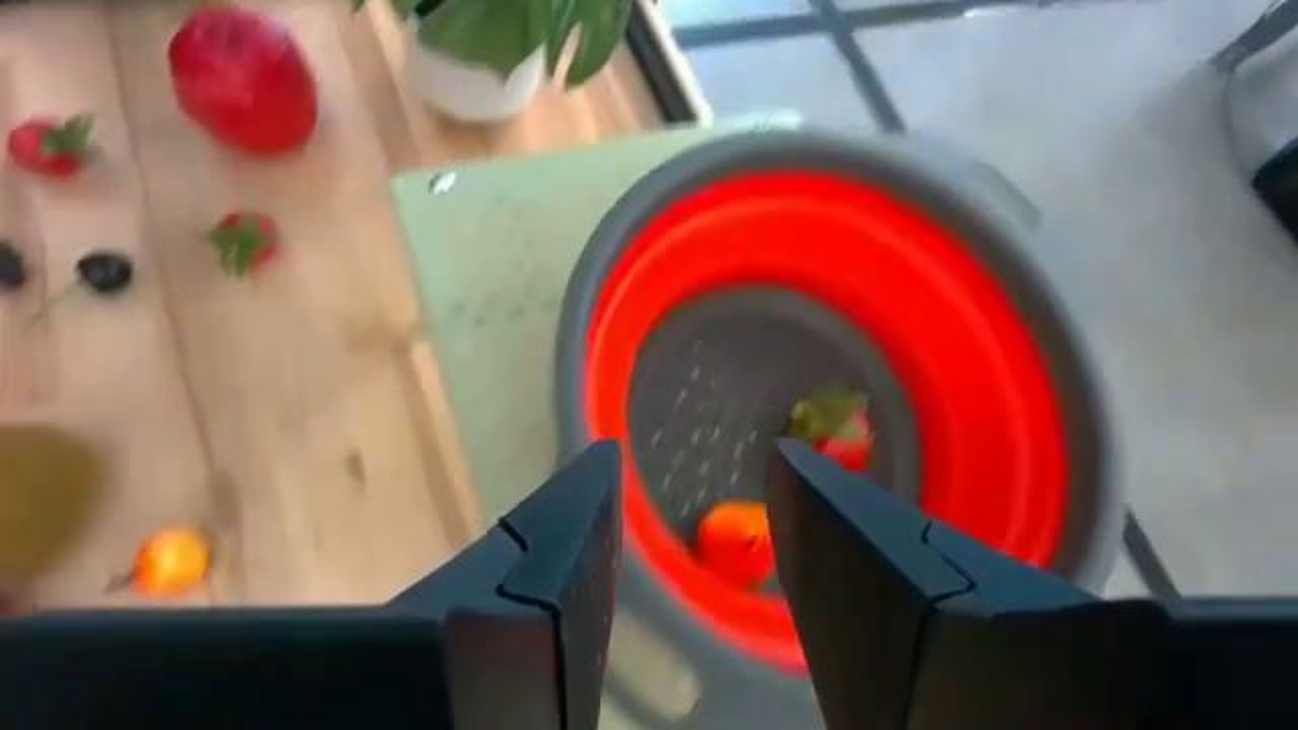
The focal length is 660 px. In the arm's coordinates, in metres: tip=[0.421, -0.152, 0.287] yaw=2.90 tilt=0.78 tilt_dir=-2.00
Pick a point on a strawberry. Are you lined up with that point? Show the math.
Strawberry: at (832, 426)
Where the gripper would land if lowered vertically: (568, 591)
Gap right in the image ≈ 0.091 m
Gap up in the image ≈ 0.055 m
Image right, in the arm's axes = (cos(yaw), sin(yaw)) = (cos(2.90), sin(2.90)) = (-0.971, 0.239)
Image up, in the arm's axes = (-sin(yaw), cos(yaw)) = (-0.239, -0.971)
Move = gap right · image right + gap up · image up = 0.091 · (-0.971, 0.239) + 0.055 · (-0.239, -0.971) = (-0.102, -0.032) m
Goal = tip + move = (0.421, -0.152) + (-0.102, -0.032) = (0.319, -0.184) m
Distance to move = √((-0.102)² + (-0.032)²) = 0.107 m
Lined up (within 0.02 m)? 0.107 ≥ 0.02, so no
